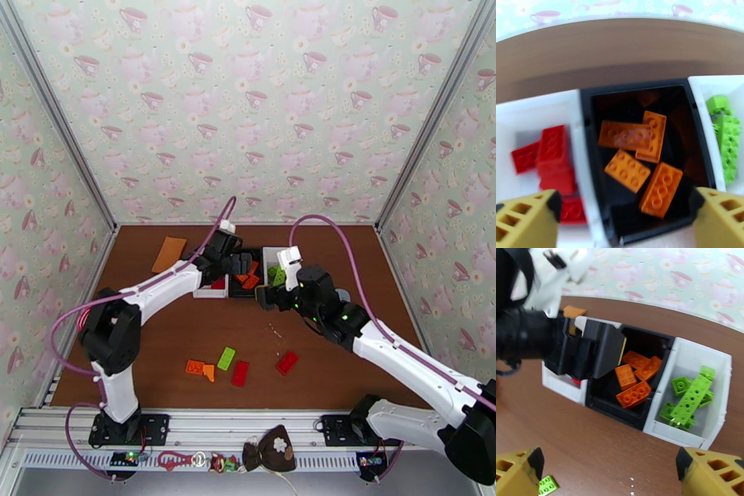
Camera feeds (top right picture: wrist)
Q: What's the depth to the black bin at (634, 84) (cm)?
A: 16.8 centimeters
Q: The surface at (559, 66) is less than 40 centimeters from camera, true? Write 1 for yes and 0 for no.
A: 1
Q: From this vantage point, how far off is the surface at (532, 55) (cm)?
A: 25.2 centimeters
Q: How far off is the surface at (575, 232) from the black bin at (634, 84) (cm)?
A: 19.0 centimeters
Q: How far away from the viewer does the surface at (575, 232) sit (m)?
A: 0.175 meters
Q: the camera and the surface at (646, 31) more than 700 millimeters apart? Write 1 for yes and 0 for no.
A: 0
